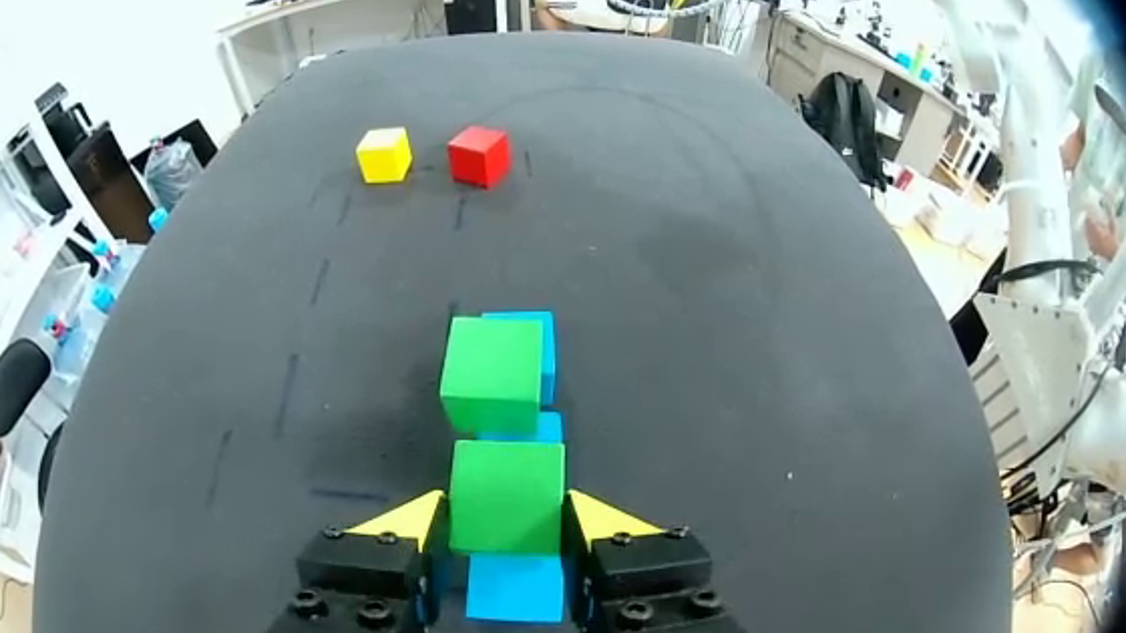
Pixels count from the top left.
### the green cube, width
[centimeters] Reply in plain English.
It's about 3.0 centimetres across.

